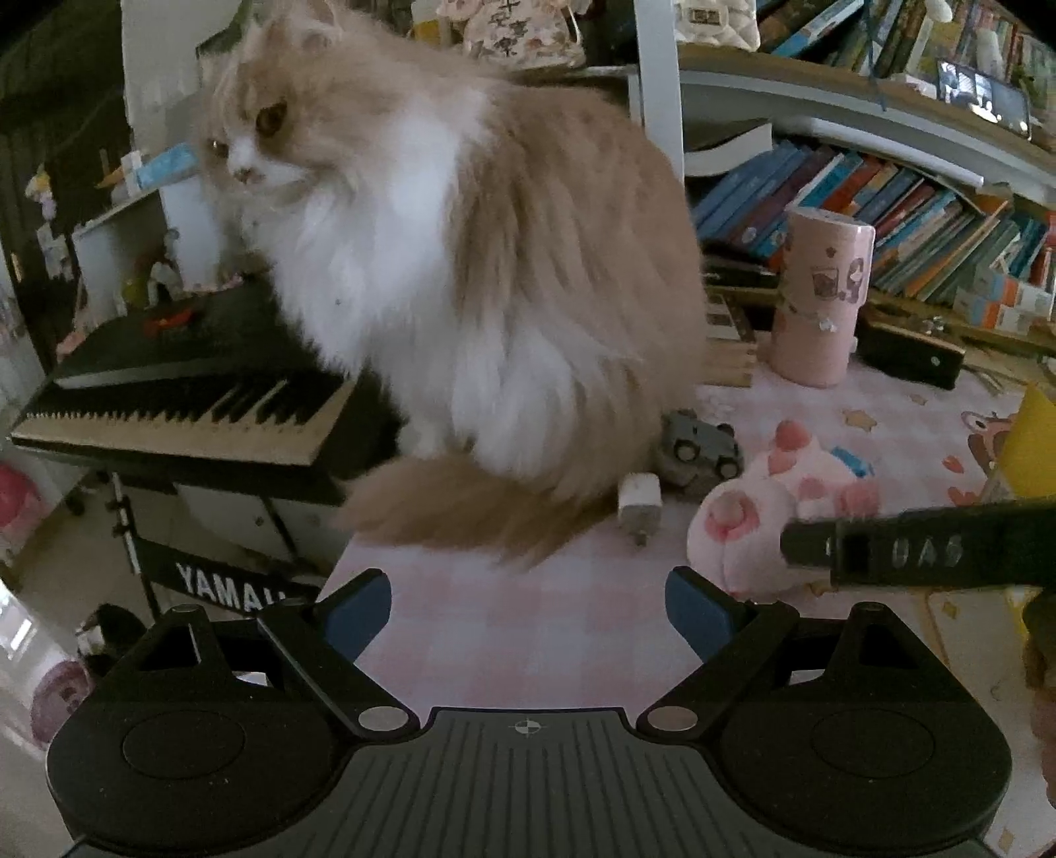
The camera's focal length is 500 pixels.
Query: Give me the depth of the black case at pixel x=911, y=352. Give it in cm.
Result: 40.2cm
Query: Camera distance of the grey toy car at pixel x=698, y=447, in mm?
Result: 288mm
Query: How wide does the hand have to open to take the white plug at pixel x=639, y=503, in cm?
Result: 2.6cm
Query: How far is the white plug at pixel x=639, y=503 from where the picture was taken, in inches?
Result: 10.9in
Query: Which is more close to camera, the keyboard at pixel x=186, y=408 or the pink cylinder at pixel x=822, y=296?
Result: The pink cylinder
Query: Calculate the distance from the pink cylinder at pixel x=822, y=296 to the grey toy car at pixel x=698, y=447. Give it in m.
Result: 0.218m
